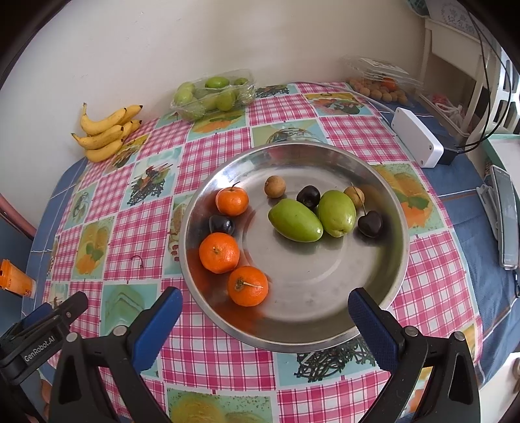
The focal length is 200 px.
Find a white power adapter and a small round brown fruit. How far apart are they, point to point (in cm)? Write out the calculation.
White power adapter: pixel (421, 143), depth ≈ 21.7 cm
Small round brown fruit: pixel (275, 184), depth ≈ 22.6 cm
Difference in the image plane ≈ 24.6 cm
Depth difference = 22.6 − 21.7 = 0.9 cm
Straight-line distance = √(difference in the image plane² + depth difference²) = √(24.6² + 0.9²) = 24.6 cm
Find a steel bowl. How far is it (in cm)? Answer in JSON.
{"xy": [302, 315], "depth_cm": 17.4}
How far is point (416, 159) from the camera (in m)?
0.239
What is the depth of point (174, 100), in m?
0.333
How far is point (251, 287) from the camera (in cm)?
16.5
